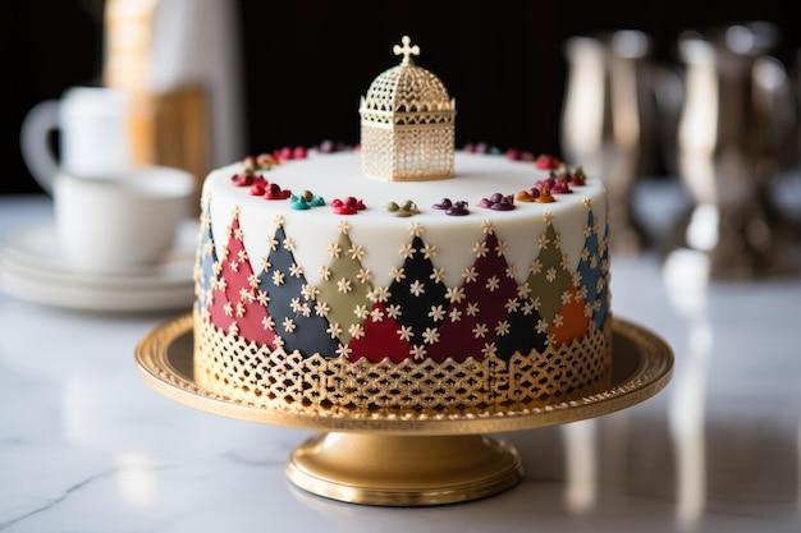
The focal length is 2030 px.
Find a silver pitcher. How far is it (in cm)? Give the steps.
Pixel: (733, 148)
Endpoints: (733, 26), (733, 276)
Apparent size = 276 − 26 = 250 px
True size ≈ 20.2 cm
Distance from the camera = focal length × true size / apparent size = 2030 × 20.2 / 250 = 164.0 cm
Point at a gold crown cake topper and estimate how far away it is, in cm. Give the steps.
Pixel: (407, 123)
Endpoints: (404, 36), (408, 180)
Apparent size = √((408 − 404)² + (180 − 36)²) = 144 px
True size ≈ 8.3 cm
Distance from the camera = focal length × true size / apparent size = 2030 × 8.3 / 144 = 117.0 cm
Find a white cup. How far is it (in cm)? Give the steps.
Pixel: (120, 217)
Endpoints: (56, 233), (192, 200)
Apparent size = √((192 − 56)² + (233 − 200)²) = 140 px
True size ≈ 10.0 cm
Distance from the camera = focal length × true size / apparent size = 2030 × 10.0 / 140 = 145.0 cm
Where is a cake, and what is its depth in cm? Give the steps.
Pixel: (401, 272)
Endpoints: (197, 269), (608, 272)
Apparent size = √((608 − 197)² + (272 − 269)²) = 411 px
True size ≈ 22.2 cm
Distance from the camera = focal length × true size / apparent size = 2030 × 22.2 / 411 = 109.6 cm
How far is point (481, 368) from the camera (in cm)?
108.5
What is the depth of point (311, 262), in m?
1.084
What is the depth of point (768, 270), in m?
1.613
